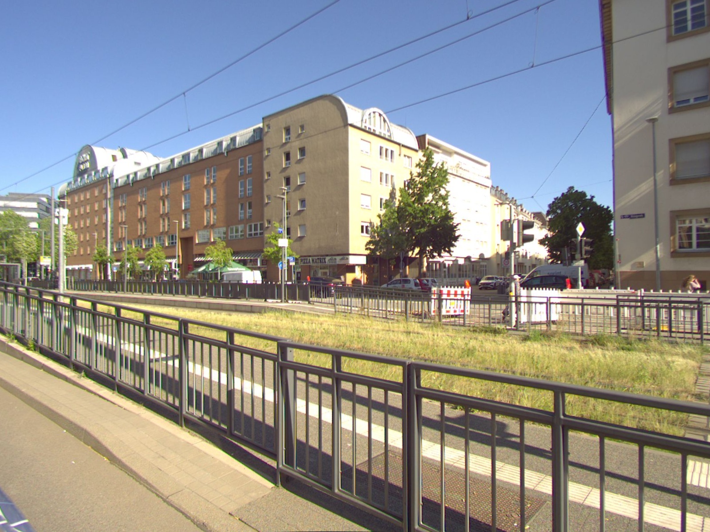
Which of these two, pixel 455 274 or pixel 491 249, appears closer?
pixel 455 274

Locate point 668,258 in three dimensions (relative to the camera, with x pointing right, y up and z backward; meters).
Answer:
(13.99, 0.34, -20.46)

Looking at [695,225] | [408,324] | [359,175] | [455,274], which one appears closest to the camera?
[408,324]

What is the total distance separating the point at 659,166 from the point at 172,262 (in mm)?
60864

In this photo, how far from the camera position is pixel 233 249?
55.8 meters

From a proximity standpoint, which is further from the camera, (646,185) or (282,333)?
(646,185)

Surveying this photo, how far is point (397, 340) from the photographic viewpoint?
10342 mm

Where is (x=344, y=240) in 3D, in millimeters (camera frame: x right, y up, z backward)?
(-1091, 2427, -43090)

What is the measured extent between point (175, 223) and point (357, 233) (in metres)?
34.5

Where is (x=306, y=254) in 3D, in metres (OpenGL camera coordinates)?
(-5.12, 1.19, -46.44)

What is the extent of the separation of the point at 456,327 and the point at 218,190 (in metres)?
51.2

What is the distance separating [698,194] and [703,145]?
6.88ft

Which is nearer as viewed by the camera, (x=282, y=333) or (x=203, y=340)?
(x=203, y=340)

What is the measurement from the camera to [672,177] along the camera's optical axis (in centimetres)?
2044

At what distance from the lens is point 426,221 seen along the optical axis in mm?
42457

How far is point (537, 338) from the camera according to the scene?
10214 mm

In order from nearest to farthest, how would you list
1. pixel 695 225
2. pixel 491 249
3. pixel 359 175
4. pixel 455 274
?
pixel 695 225, pixel 359 175, pixel 455 274, pixel 491 249

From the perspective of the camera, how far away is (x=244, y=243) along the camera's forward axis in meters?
54.3

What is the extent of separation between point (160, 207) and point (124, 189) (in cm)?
1391

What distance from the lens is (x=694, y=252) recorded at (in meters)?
19.8

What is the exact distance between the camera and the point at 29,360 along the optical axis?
637 centimetres

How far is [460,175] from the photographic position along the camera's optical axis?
63.8 metres

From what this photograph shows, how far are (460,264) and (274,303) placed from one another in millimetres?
48324
